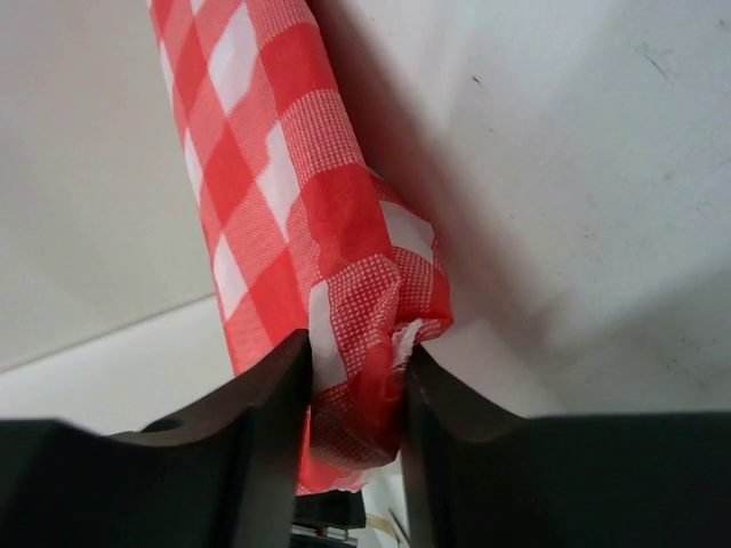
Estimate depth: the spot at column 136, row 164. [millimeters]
552 mm
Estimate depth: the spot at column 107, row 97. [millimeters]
461 mm
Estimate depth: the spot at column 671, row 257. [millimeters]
86 mm
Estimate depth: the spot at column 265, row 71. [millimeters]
155 mm
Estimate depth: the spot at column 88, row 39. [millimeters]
407 mm
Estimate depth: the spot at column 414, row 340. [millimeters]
122 mm
